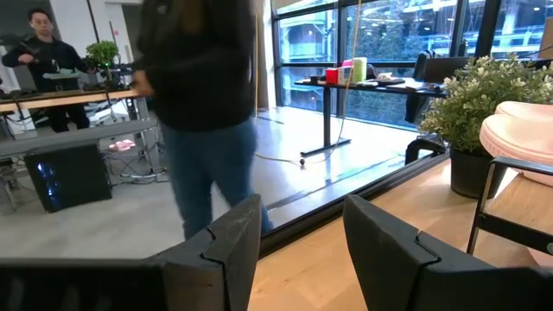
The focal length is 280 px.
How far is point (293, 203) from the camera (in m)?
2.137
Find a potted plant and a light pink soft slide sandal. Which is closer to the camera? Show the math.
Potted plant: pixel (102, 51), depth ≈ 246.0 cm
Light pink soft slide sandal: pixel (523, 111), depth ≈ 27.5 cm
Compare the depths: 27.5 < 246.0
Answer: light pink soft slide sandal
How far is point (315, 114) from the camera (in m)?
4.296
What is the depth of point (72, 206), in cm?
229.7
